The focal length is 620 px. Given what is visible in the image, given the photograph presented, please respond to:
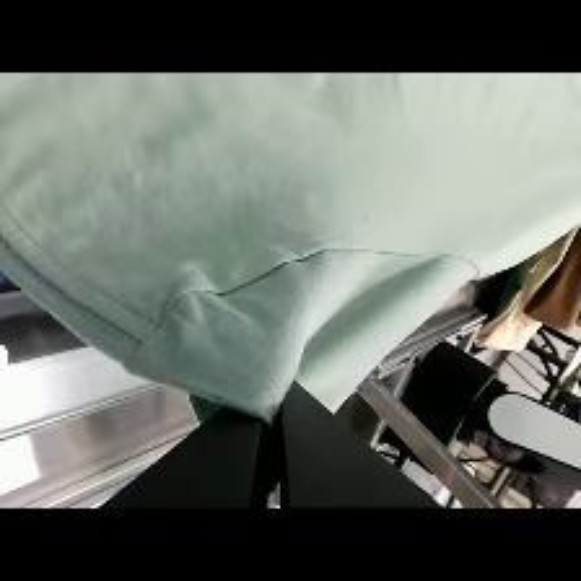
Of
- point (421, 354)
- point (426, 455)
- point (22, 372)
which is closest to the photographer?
point (22, 372)

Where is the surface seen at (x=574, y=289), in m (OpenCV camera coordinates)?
(0.423, -0.016, 0.868)

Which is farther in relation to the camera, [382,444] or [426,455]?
[382,444]

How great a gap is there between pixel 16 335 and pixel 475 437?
0.537m

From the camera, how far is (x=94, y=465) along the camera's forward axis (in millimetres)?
357

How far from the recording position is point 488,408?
25.88 inches

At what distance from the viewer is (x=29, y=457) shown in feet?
1.030

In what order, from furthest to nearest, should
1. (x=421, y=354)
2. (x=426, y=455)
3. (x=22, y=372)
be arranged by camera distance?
(x=421, y=354) > (x=426, y=455) > (x=22, y=372)

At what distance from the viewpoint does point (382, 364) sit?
0.612 metres

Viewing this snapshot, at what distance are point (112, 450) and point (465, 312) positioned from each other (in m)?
0.594

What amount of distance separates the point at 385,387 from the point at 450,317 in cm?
25.8

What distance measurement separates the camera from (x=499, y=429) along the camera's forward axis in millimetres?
639

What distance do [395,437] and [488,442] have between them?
10.1 cm

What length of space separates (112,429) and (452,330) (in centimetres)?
51.2

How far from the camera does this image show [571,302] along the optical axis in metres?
0.875

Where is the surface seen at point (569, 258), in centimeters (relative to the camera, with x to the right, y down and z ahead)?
(41.1, -5.9, 85.8)

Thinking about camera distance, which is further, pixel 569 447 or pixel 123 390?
pixel 569 447

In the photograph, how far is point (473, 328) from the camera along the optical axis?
2.745 ft

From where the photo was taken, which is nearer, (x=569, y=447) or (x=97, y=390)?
(x=97, y=390)

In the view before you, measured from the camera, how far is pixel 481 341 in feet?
3.080

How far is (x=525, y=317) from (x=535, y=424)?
0.315 meters

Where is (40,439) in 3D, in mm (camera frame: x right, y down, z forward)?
(-116, 70, 313)

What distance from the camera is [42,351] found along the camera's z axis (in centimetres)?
28.4
